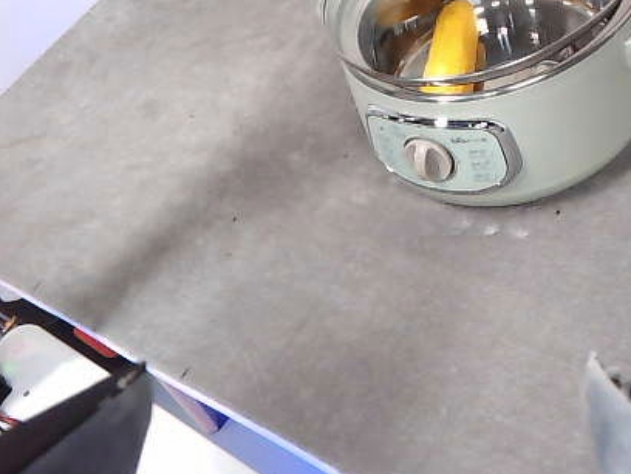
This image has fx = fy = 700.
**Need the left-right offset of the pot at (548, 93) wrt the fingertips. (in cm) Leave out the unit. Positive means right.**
+11.0

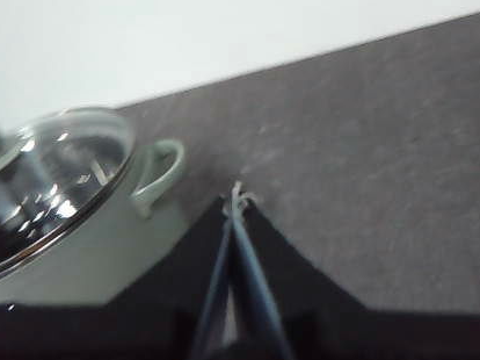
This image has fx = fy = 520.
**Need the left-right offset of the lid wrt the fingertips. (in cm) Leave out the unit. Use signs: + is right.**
-21.4

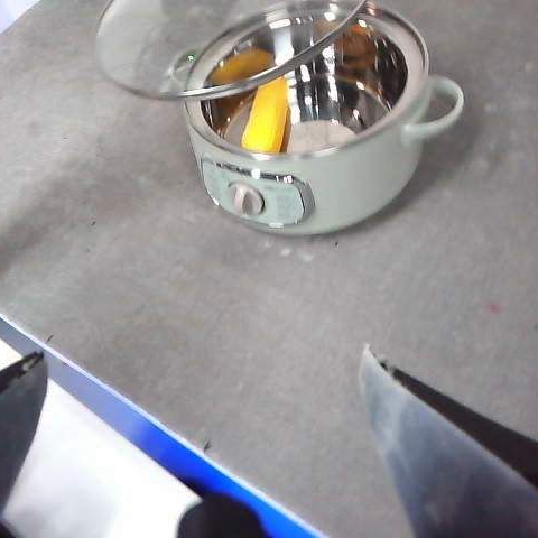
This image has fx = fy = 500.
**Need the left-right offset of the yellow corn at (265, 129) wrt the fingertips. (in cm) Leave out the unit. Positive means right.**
+5.4

